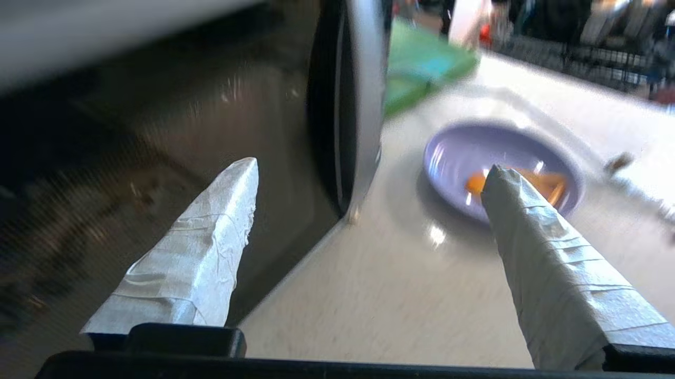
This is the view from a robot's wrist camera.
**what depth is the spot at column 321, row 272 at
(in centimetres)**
approximately 35.6 cm

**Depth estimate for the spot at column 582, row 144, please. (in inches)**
approximately 20.6 in

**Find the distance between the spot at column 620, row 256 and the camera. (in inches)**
approximately 15.5 in

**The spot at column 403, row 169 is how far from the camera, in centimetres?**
approximately 45.3 cm

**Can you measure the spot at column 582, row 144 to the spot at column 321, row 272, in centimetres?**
approximately 45.8 cm

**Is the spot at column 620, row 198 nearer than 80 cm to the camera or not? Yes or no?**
yes

